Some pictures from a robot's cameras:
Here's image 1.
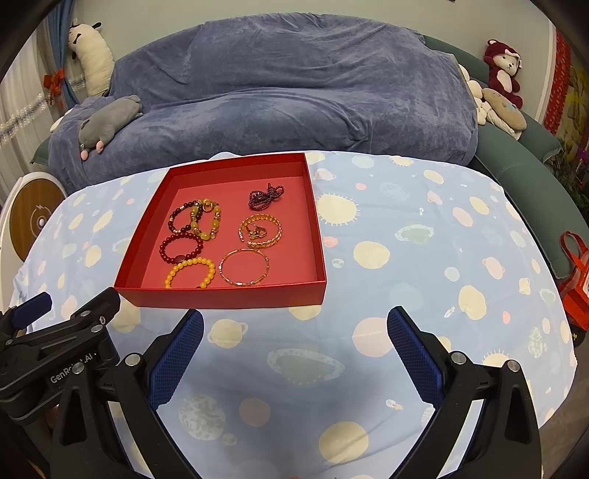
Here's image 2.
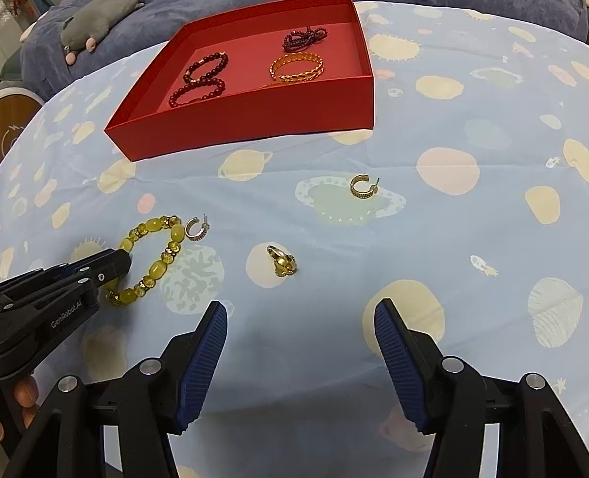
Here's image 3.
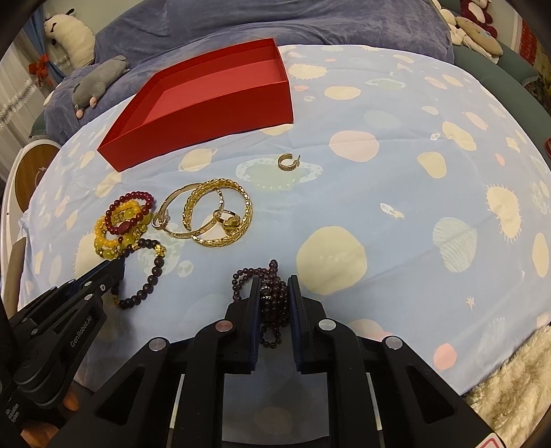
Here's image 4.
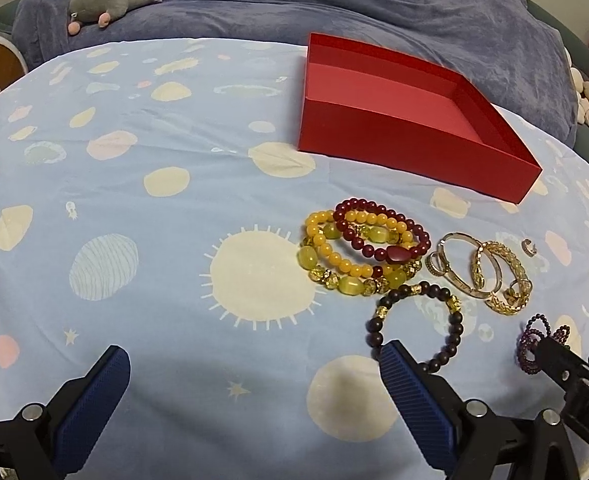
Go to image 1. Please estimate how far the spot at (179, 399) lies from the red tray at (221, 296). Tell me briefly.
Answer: approx 0.121 meters
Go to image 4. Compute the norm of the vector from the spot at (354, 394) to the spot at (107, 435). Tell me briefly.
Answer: About 0.119 meters.
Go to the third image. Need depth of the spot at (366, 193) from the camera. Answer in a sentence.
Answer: It's 0.155 meters away.
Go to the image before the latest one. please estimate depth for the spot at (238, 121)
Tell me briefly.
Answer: Around 0.202 meters.
